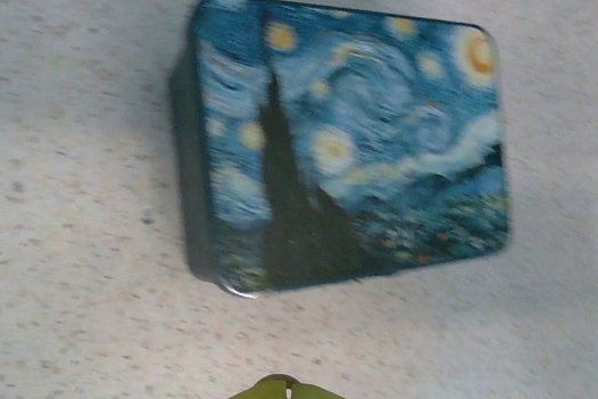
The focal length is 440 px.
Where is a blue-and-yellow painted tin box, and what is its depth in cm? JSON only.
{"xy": [340, 131], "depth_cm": 20.6}
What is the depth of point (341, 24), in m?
0.21
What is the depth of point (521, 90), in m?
0.36
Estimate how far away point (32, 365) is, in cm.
22.0
